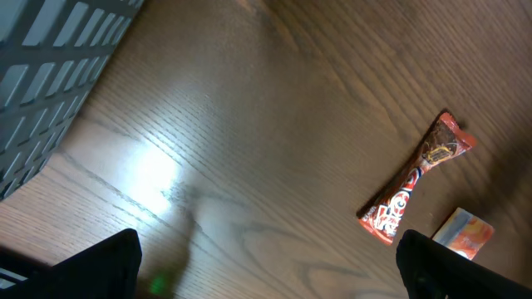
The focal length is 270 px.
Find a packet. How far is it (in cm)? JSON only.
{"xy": [447, 141], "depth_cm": 32.8}
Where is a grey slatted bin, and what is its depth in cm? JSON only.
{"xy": [61, 34], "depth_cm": 15.0}
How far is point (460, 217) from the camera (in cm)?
38.9
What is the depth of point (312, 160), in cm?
33.3
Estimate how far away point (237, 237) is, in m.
0.353
